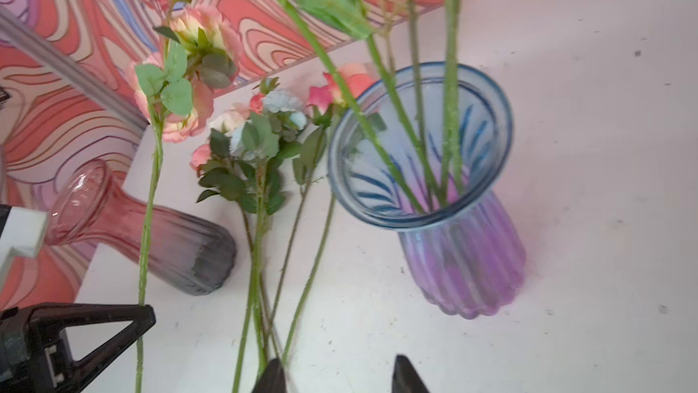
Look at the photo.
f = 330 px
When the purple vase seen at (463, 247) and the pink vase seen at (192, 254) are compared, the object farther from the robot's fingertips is the pink vase.
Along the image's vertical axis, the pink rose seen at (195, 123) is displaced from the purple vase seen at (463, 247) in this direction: up.
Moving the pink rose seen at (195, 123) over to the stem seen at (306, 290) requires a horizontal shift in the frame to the right.
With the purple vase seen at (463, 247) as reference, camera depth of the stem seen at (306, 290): farther.
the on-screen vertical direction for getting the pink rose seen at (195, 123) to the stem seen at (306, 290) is down
